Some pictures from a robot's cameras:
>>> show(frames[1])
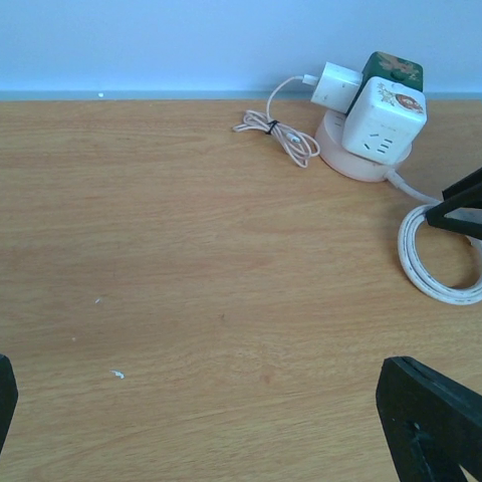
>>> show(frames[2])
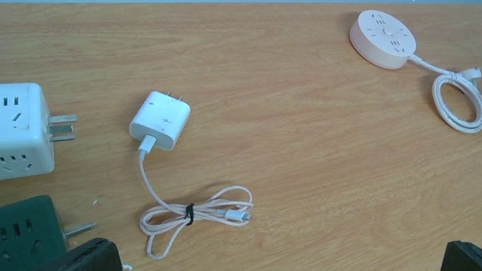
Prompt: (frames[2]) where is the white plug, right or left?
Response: left

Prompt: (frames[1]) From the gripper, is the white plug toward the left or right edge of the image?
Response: right

